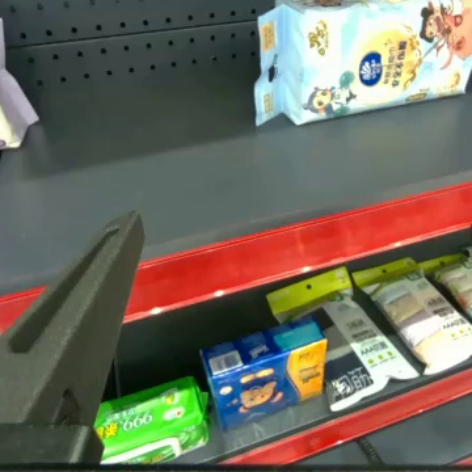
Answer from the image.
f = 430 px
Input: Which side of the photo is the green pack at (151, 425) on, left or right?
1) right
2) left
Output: 2) left
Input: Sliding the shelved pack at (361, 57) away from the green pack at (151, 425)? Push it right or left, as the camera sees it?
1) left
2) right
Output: 2) right
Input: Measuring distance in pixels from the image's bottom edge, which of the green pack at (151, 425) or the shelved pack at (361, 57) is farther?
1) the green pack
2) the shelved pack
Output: 2) the shelved pack
